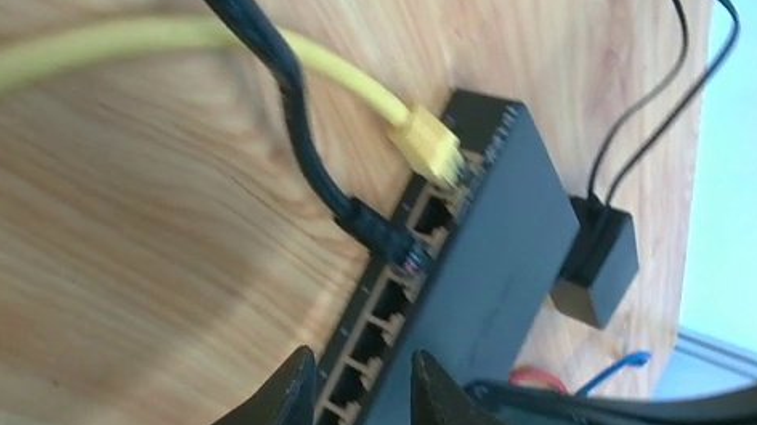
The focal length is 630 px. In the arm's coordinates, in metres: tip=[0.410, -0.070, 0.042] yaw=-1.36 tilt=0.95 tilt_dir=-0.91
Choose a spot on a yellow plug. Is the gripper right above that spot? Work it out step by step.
Yellow plug: pixel (427, 149)
Spot straight below the gripper: (261, 320)
Error right in the image ≈ 0.047 m
Error up in the image ≈ 0.039 m
Image right, in the arm's axes = (cos(yaw), sin(yaw)) = (cos(-1.36), sin(-1.36)) = (0.209, -0.978)
Image up, in the arm's axes = (-sin(yaw), cos(yaw)) = (0.978, 0.209)
Move = error right * image right + error up * image up = 0.047 * (0.209, -0.978) + 0.039 * (0.978, 0.209) = (0.048, -0.038) m
Goal = tip + move = (0.410, -0.070) + (0.048, -0.038) = (0.458, -0.108) m
Length of the move = sqrt(0.048^2 + (-0.038)^2) = 0.061 m
Lined up (within 0.02 m)? 0.061 >= 0.02, so no
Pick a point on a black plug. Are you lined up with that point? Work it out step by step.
Black plug: pixel (379, 230)
Spot straight below the gripper: (261, 320)
Error right in the image ≈ 0.029 m
Error up in the image ≈ 0.021 m
Image right, in the arm's axes = (cos(yaw), sin(yaw)) = (cos(-1.36), sin(-1.36)) = (0.209, -0.978)
Image up, in the arm's axes = (-sin(yaw), cos(yaw)) = (0.978, 0.209)
Move = error right * image right + error up * image up = 0.029 * (0.209, -0.978) + 0.021 * (0.978, 0.209) = (0.027, -0.024) m
Goal = tip + move = (0.410, -0.070) + (0.027, -0.024) = (0.437, -0.094) m
Length of the move = sqrt(0.027^2 + (-0.024)^2) = 0.036 m
Lined up (within 0.02 m)? 0.036 >= 0.02, so no
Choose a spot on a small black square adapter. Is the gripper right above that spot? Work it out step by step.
Small black square adapter: pixel (595, 270)
Spot straight below the gripper: (261, 320)
Error right in the image ≈ 0.188 m
Error up in the image ≈ -0.052 m (measured in the arm's xy plane; from this camera angle, the point appears above the landing spot)
Image right, in the arm's axes = (cos(yaw), sin(yaw)) = (cos(-1.36), sin(-1.36)) = (0.209, -0.978)
Image up, in the arm's axes = (-sin(yaw), cos(yaw)) = (0.978, 0.209)
Move = error right * image right + error up * image up = 0.188 * (0.209, -0.978) + (-0.052) * (0.978, 0.209) = (-0.012, -0.195) m
Goal = tip + move = (0.410, -0.070) + (-0.012, -0.195) = (0.398, -0.265) m
Length of the move = sqrt((-0.012)^2 + (-0.195)^2) = 0.195 m
Lined up (within 0.02 m)? 0.195 >= 0.02, so no
